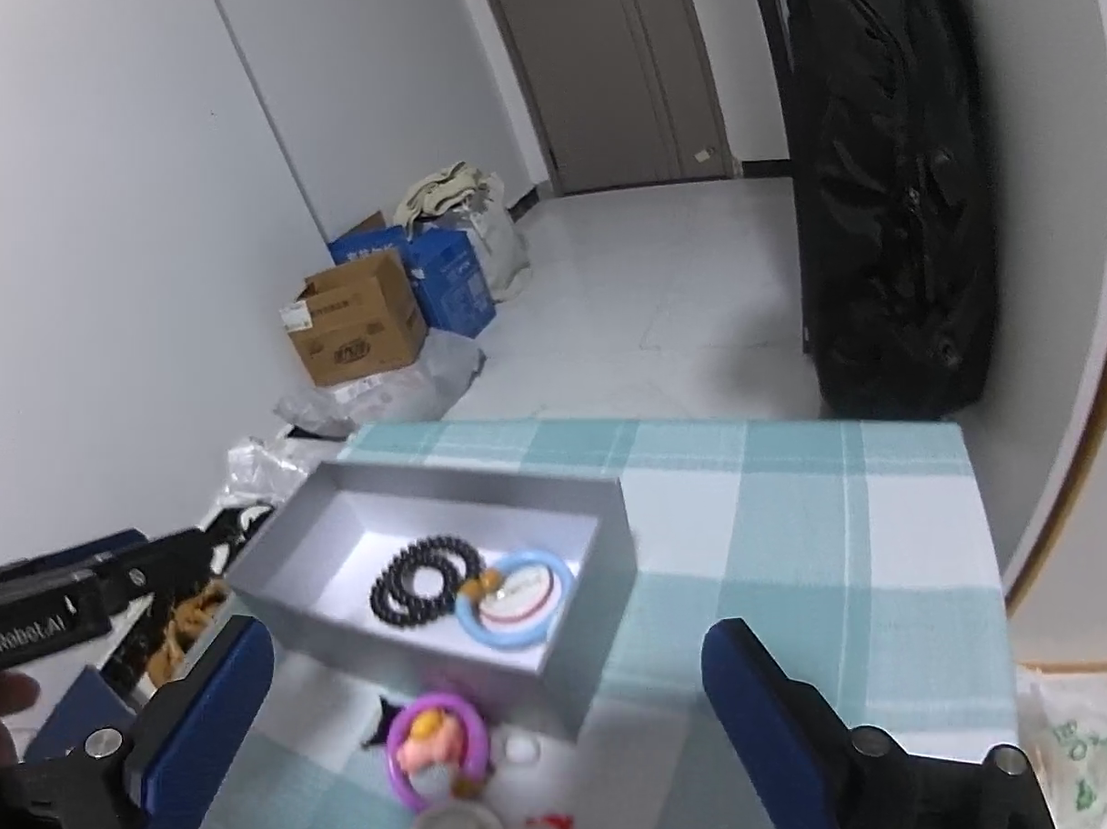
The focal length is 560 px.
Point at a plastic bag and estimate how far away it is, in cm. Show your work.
Pixel: (423, 389)
Endpoints: (307, 431), (482, 353)
Size in the image = √((482 − 307)² + (431 − 353)²) = 192 px
Physical size ≈ 44.5 cm
Distance = focal length × physical size ÷ size in the image = 560 × 44.5 ÷ 192 = 129.8 cm
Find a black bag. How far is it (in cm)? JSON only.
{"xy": [893, 200], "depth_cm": 28.3}
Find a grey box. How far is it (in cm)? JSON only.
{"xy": [306, 574], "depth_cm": 31.2}
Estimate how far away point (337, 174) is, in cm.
135.4
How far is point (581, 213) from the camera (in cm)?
212.3
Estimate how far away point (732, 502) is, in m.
0.279
